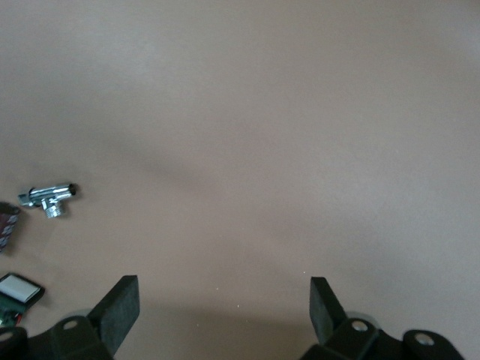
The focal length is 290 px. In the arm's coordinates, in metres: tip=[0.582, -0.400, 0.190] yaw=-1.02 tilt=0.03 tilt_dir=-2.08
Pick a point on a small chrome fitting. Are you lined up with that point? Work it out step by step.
Small chrome fitting: at (48, 199)
Where the gripper would land: (231, 215)
Gap right in the picture ≈ -0.213 m
Gap up in the picture ≈ 0.026 m
Picture right, in the arm's axes = (cos(yaw), sin(yaw)) = (cos(-1.02), sin(-1.02)) = (0.523, -0.852)
Picture up, in the arm's axes = (-sin(yaw), cos(yaw)) = (0.852, 0.523)
Move = gap right * picture right + gap up * picture up = -0.213 * (0.523, -0.852) + 0.026 * (0.852, 0.523) = (-0.089, 0.195) m
Target = tip + move = (0.582, -0.400) + (-0.089, 0.195) = (0.493, -0.205) m
Length of the move = sqrt((-0.089)^2 + 0.195^2) = 0.214 m
Lined up (within 0.02 m)? 0.214 >= 0.02, so no
